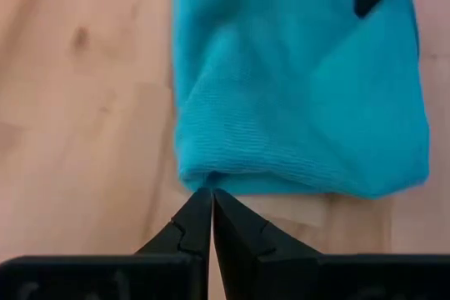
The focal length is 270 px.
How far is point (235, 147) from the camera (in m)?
0.134
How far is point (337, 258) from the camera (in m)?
0.035
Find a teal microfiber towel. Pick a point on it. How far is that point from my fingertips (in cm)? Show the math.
Where the fingertips would meet: pixel (211, 199), depth ≈ 11.0 cm
Teal microfiber towel: pixel (302, 119), depth ≈ 15.1 cm
Forward = object depth - fingertip depth = 15.1 - 11.0 = 4.1 cm
Right of the fingertips ≈ 5.5 cm
Down from the fingertips ≈ -3.8 cm
Distance = sqrt(forward^2 + right^2 + down^2) = sqrt(4.1^2 + 5.5^2 + (-3.8)^2) = 7.8 cm
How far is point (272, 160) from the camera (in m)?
0.135
